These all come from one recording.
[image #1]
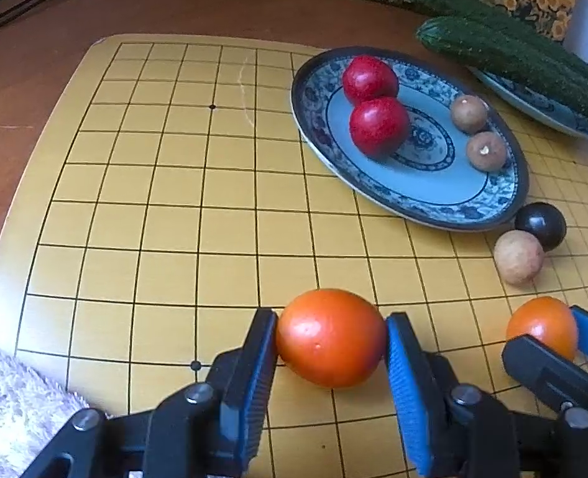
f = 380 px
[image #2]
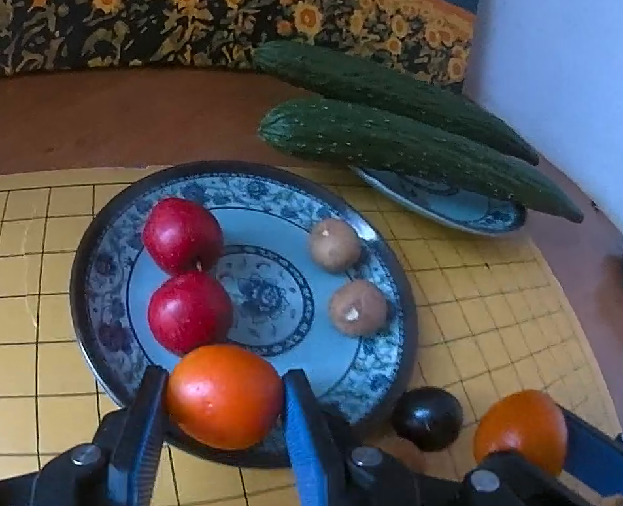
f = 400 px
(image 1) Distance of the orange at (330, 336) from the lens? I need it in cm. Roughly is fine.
11

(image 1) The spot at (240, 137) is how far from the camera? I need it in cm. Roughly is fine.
19

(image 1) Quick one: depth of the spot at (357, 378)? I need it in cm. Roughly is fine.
11

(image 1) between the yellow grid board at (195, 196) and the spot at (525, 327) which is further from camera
yellow grid board at (195, 196)

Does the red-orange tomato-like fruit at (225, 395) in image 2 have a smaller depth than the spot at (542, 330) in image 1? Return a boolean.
true

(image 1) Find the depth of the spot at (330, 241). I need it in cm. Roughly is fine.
16

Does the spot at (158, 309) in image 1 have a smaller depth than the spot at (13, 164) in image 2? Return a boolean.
true

